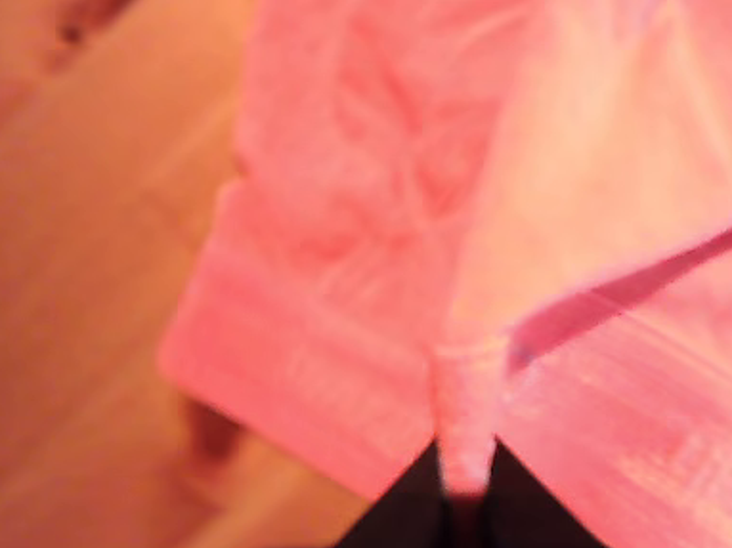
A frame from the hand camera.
- How far is the waistband at <710, 482> from where the picture was taken in m?
- 0.20 m
- The surface at <255, 178> is how far from the camera in m?
- 0.25 m
- Could you estimate how far the surface at <184, 442> is from the camera in m?
- 0.25 m
- Estimate the camera's range to the surface at <392, 403>. Use m.
- 0.23 m
- how far away is the surface at <645, 69> from the camera in this shot
Use m.
- 0.22 m
- Could you estimate how far the surface at <692, 495> is from the camera in m?
- 0.20 m
- Find the depth of the surface at <142, 12>. Use m.
- 0.28 m
- Can you measure the surface at <392, 403> to the waistband at <710, 482> in m?
- 0.08 m
